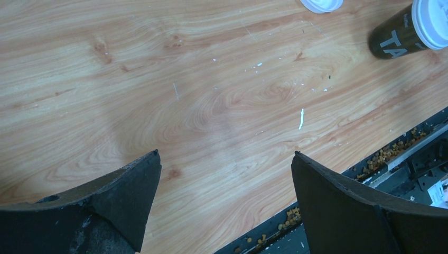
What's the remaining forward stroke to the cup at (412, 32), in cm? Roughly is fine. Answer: 25 centimetres.
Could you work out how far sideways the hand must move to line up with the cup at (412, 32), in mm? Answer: Right: 283 millimetres.
